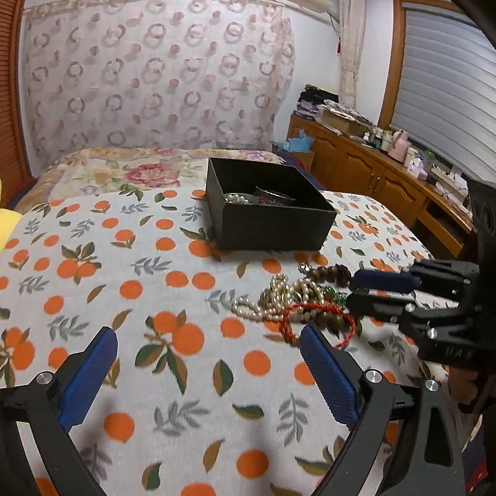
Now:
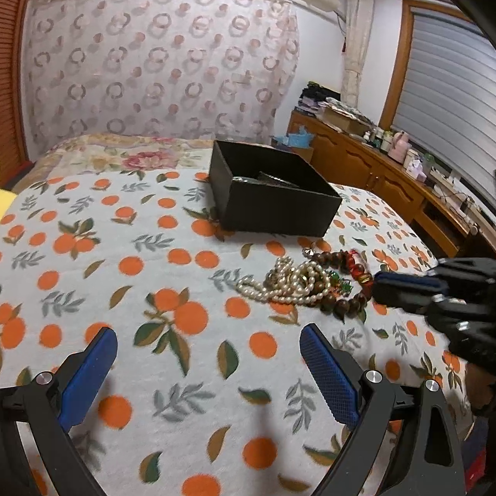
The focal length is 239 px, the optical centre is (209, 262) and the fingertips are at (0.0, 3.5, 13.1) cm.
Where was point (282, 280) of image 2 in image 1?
[276, 299]
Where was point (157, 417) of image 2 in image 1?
[157, 432]
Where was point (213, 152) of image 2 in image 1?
[208, 170]
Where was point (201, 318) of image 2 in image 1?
[197, 339]
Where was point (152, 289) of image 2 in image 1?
[151, 312]
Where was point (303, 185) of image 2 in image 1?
[299, 198]
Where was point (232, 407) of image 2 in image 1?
[227, 422]
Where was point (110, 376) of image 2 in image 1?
[113, 393]
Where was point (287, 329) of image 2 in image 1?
[281, 347]
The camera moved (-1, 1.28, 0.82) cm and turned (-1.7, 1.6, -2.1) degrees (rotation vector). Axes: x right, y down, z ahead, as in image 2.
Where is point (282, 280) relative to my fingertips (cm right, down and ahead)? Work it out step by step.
In image 1: (276, 299)
Lens distortion: small
Corrected for the turn = (276, 299) rotated by (1.7, -1.6, 2.1) degrees = (267, 294)
Disparity in x = 267 - 282 = -15 px
Pixels from centre = 267 - 209 = 58 px
Depth = (focal length * move right - pixels from centre * move ahead) / disparity = (239 * (-1) - 58 * 0.82) / (-15) = (-239 - 47.56) / (-15) = -286.56 / (-15) = 19.1 cm
Right of the camera ≈ 6.1 cm
Down from the camera ≈ 1.5 cm
Offset = (right, down, depth) - fingertips = (6.1, 1.5, 19.1) - (0.0, 3.5, 13.1) = (6.1, -2.0, 6.0) cm
If I closed now, would that point be between the fingertips? no
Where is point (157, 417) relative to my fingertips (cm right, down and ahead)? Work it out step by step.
In image 1: (157, 432)
Lens distortion: too large to triangulate
Estimated depth ≈ 11.3 cm
Right of the camera ≈ -3.0 cm
Down from the camera ≈ 8.9 cm
Offset = (right, down, depth) - fingertips = (-3.0, 8.9, 11.3) - (0.0, 3.5, 13.1) = (-3.0, 5.4, -1.8) cm
If I closed now, would that point be between the fingertips? no
